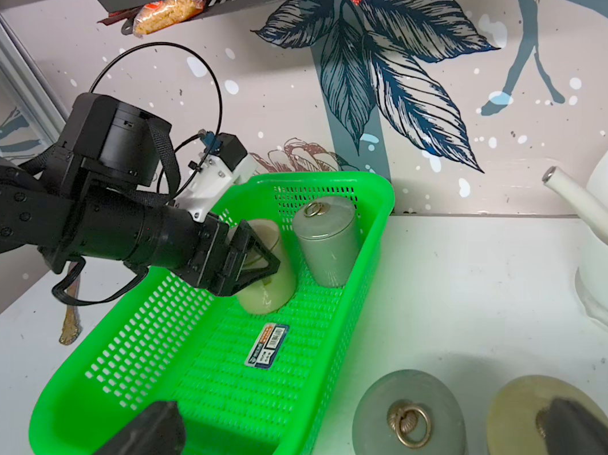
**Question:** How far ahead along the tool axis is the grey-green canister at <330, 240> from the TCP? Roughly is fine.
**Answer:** 33 cm from the fingertips.

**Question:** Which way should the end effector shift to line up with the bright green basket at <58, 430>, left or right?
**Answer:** Left, no doubt.

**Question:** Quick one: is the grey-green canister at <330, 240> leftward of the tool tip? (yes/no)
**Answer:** yes

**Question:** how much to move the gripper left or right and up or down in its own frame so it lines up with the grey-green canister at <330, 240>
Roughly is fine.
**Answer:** It's 4 cm to the left and 16 cm down.

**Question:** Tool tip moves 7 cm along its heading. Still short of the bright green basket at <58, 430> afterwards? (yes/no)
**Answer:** yes

